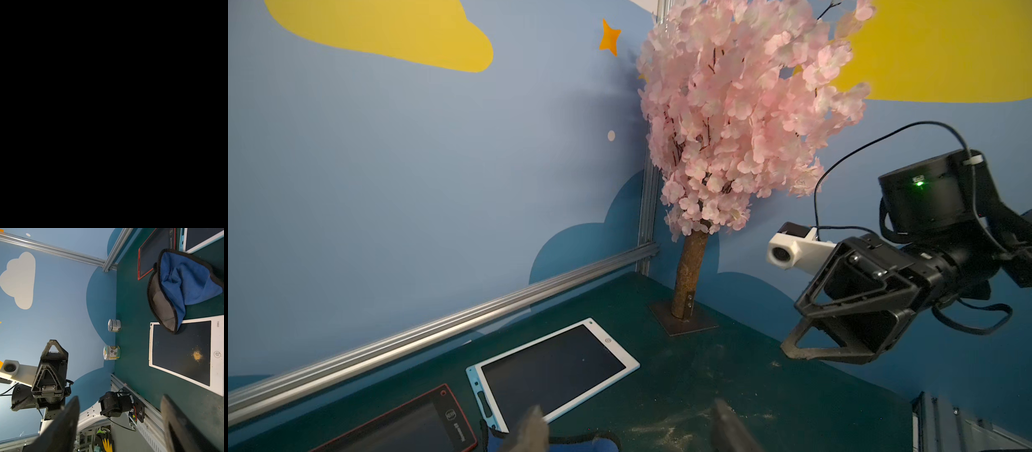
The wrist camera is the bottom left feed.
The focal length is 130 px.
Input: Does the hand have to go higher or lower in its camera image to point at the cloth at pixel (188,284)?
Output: up
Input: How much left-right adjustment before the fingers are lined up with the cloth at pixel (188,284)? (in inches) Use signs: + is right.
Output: 7.1
